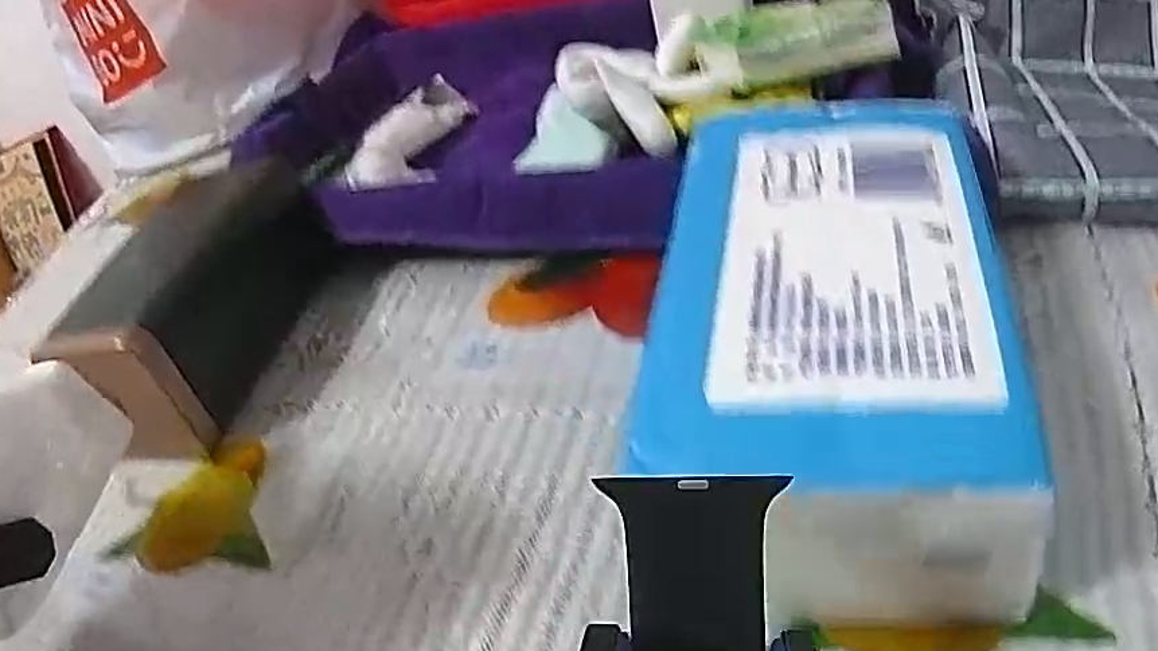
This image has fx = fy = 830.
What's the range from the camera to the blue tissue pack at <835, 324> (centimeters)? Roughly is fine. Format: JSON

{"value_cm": 18}

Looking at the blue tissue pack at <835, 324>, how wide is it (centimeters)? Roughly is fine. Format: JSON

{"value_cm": 9}

